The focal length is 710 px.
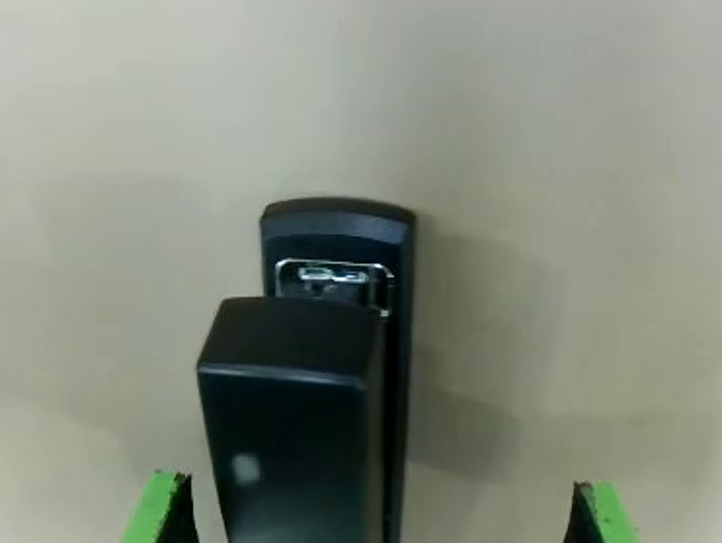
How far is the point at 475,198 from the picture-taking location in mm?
144

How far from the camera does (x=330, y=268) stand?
142 millimetres

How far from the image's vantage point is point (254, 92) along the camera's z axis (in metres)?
0.14

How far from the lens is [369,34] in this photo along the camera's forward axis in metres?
0.14

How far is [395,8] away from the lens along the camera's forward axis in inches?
5.23

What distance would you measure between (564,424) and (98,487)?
0.14m

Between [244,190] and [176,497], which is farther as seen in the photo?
[244,190]

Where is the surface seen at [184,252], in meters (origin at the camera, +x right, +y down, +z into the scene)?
(-0.041, -0.004, 0.160)

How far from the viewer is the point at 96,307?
6.68 inches

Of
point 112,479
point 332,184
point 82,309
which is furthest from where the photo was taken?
point 112,479

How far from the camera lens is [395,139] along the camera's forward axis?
0.468 ft

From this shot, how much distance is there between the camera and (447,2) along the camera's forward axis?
0.429 ft

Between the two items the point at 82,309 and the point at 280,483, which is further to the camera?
the point at 82,309

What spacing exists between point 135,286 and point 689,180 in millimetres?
129

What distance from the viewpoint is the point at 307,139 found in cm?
14.5

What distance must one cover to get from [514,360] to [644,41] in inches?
2.96

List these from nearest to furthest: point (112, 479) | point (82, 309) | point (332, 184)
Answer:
point (332, 184)
point (82, 309)
point (112, 479)

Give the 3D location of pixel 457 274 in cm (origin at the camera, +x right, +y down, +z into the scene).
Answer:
(2.1, 0.1, 15.1)

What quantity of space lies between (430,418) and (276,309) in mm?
65

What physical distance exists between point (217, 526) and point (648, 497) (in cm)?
12.0

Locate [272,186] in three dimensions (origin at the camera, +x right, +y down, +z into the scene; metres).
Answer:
(-0.019, -0.018, 0.150)

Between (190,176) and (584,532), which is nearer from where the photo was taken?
(584,532)

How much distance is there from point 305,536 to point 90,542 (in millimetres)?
118
